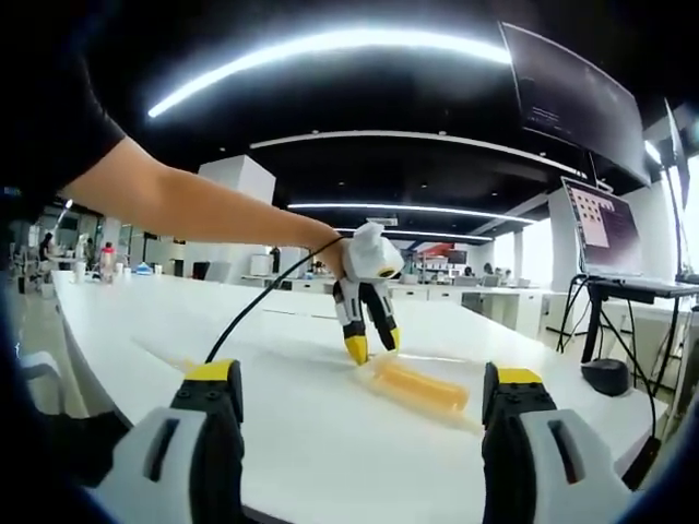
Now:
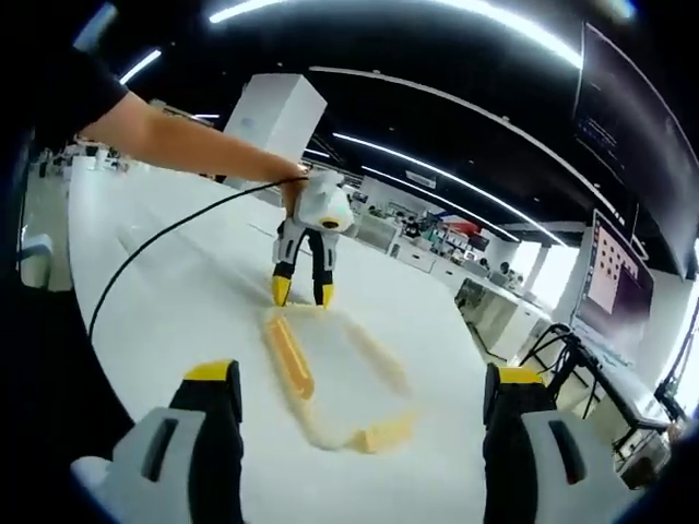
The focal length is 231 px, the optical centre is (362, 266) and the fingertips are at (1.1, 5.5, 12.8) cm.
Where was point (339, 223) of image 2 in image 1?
[395, 269]
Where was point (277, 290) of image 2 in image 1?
[357, 350]
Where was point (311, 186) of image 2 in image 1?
[360, 241]
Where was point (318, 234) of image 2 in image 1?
[370, 285]
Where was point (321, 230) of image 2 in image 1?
[374, 281]
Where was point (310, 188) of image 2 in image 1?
[359, 244]
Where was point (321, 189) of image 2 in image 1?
[373, 242]
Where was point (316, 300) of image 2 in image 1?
[386, 347]
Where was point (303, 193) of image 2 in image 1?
[349, 251]
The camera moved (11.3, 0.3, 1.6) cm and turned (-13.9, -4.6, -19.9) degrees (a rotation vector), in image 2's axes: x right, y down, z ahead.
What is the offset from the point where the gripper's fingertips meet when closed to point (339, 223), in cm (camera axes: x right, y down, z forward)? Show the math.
Match in image 1: (395, 269)
Lens distortion: small
Without the rotation = (395, 269) rotated by (13.9, 4.6, 19.9) degrees = (422, 228)
Shift in x = 422 - 339 = 83 px
Pixels from centre = 422 - 362 = 60 px
Depth = (focal length * move right - pixels from centre * move ahead) / shift = (231 * 11.3 - 60 * 1.6) / 83 = (2610.3 - 96) / 83 = 2514.3 / 83 = 30.3 cm
Right of the camera = (x - centre x) * depth / focal length = (339 - 362) * 30.3 / 231 = -3.0 cm
Down from the camera = (y - centre y) * depth / focal length = (223 - 266) * 30.3 / 231 = -5.6 cm
Offset = (right, down, depth) - fingertips = (-3.0, -5.6, 30.3) - (1.1, 5.5, 12.8) = (-4.1, -11.1, 17.5) cm
Between the fingers? no
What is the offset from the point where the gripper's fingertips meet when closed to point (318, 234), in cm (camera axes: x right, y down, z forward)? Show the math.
Match in image 1: (370, 285)
Lens distortion: small
Without the rotation = (370, 285) rotated by (13.9, 4.6, 19.9) degrees = (391, 235)
Shift in x = 391 - 318 = 73 px
Pixels from centre = 391 - 362 = 29 px
Depth = (focal length * move right - pixels from centre * move ahead) / shift = (231 * 11.3 - 29 * 1.6) / 73 = (2610.3 - 46.4) / 73 = 2563.9 / 73 = 35.1 cm
Right of the camera ~ -6.8 cm
Down from the camera ~ -5.0 cm
Offset = (right, down, depth) - fingertips = (-6.8, -5.0, 35.1) - (1.1, 5.5, 12.8) = (-7.9, -10.5, 22.3) cm
Between the fingers? no
